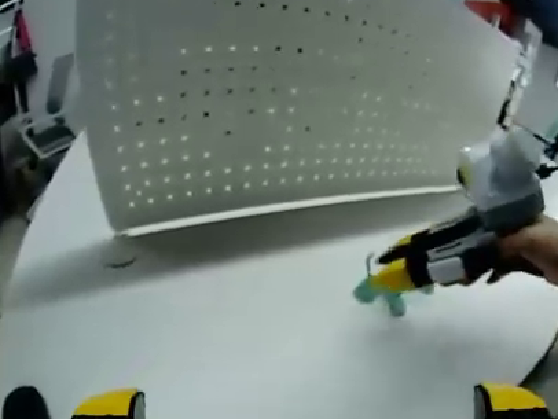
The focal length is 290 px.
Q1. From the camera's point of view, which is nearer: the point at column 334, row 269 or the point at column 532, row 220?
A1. point at column 532, row 220

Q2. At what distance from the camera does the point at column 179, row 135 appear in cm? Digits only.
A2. 31.9

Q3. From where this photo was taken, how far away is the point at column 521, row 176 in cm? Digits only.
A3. 16.7

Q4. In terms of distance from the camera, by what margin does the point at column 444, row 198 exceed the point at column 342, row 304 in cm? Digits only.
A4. 23.0

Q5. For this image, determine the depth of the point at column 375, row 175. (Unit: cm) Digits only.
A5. 46.7

